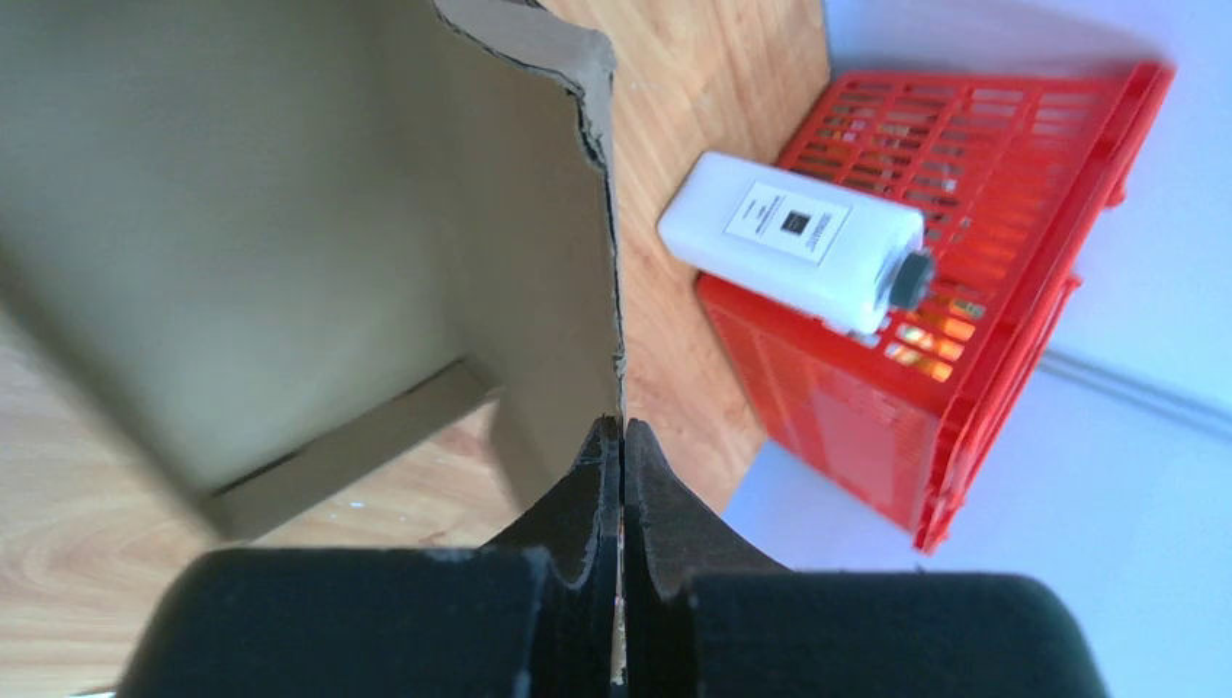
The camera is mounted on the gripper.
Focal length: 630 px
### I need the red basket at <1003, 153> at the cardboard box at <310, 207>. Do I move it left or right in the picture?
A: right B: left
B

### For the white bottle to end up at the cardboard box at <310, 207>, does it shift right or left?
A: left B: right
A

### Is a gripper opening of 0.033 m wide enough to fit around the white bottle?
A: Yes B: No
B

### Is the cardboard box at <310, 207> farther from or closer to the camera than the red basket at <1003, 153>? State which.
A: farther B: closer
B

### Does the white bottle have to move farther from or closer to the camera to get to the cardboard box at <310, 207>?
A: closer B: farther
A

